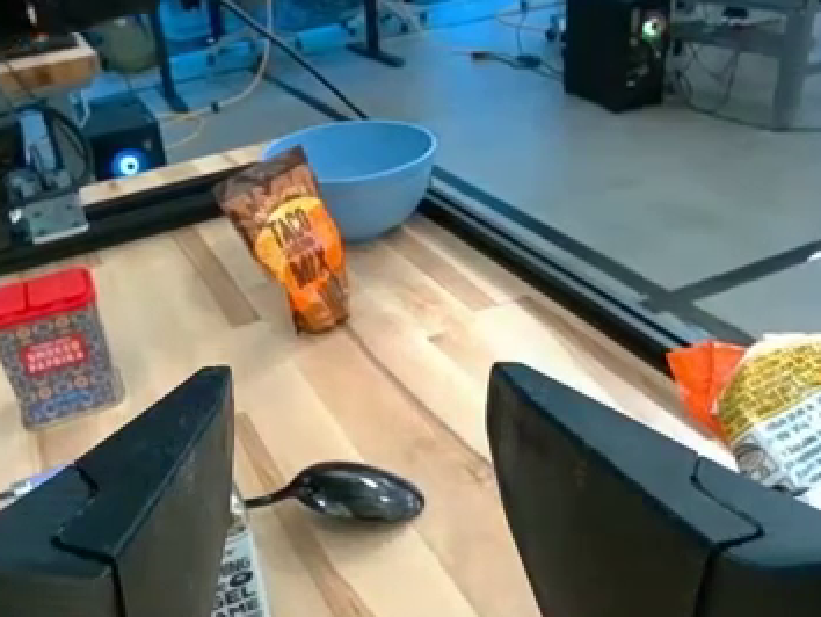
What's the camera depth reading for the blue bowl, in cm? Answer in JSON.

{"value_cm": 70.2}

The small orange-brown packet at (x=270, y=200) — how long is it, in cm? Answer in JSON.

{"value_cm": 12.2}

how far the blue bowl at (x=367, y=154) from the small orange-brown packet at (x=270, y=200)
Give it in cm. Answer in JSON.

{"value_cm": 21.8}

